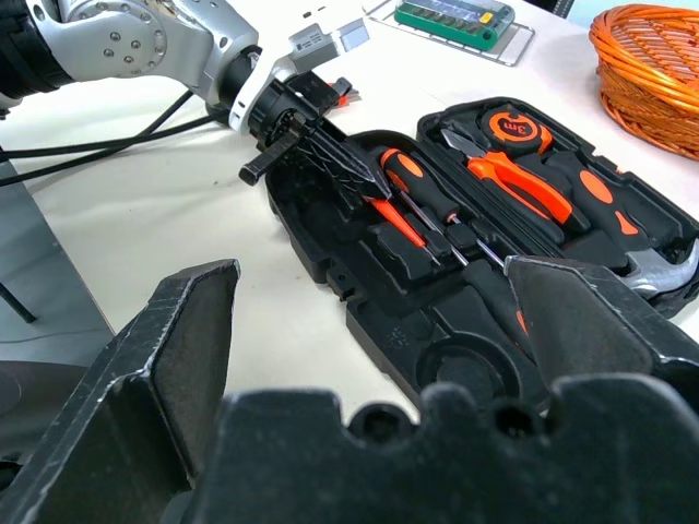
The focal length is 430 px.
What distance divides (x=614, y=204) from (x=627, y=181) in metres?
0.037

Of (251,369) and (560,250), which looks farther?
(560,250)

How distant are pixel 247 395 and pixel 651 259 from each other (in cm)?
35.5

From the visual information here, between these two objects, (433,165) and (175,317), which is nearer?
(175,317)

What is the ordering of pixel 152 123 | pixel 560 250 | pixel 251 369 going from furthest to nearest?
pixel 152 123 → pixel 560 250 → pixel 251 369

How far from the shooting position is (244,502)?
50mm

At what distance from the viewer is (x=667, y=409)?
0.054 m

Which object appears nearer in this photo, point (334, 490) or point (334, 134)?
point (334, 490)

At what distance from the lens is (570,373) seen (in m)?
0.080

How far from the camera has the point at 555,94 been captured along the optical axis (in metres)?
0.532

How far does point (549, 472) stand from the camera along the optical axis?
0.050 meters

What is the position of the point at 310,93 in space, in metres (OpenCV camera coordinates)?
(-0.022, -0.118, 0.303)

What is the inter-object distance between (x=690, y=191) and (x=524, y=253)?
26.2 centimetres

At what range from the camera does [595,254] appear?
31.9 centimetres

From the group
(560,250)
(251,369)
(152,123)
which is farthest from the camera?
(152,123)

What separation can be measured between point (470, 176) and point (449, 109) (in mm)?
96

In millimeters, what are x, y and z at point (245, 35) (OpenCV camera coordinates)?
(-64, -149, 284)

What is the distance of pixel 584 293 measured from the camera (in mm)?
76

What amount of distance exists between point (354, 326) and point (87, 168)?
0.259 m

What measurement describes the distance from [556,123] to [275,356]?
34.1cm

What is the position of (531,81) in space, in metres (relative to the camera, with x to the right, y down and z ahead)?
(0.240, -0.229, 0.544)

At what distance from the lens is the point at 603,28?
1.518 feet

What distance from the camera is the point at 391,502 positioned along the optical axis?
4.9 cm
